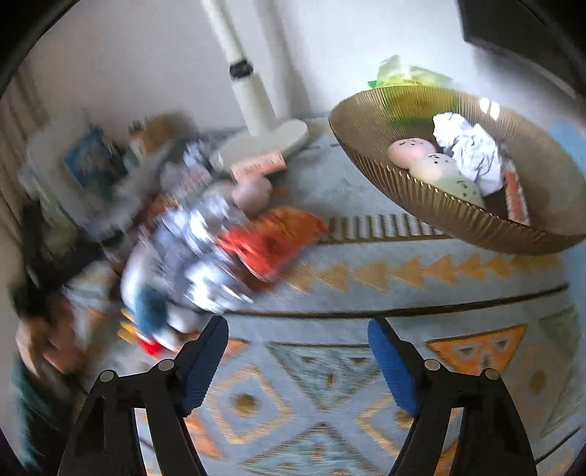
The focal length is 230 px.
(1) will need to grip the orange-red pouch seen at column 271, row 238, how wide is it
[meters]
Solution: 0.038 meters
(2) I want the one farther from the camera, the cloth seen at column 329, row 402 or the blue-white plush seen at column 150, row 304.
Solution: the blue-white plush
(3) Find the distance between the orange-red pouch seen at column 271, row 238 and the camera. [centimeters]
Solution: 13.9 centimeters
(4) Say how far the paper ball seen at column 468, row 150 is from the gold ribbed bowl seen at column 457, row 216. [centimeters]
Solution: 12.0 centimeters
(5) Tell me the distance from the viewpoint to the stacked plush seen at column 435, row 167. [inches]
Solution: 5.9 inches
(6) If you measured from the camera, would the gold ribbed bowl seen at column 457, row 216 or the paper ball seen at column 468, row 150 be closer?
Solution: the gold ribbed bowl
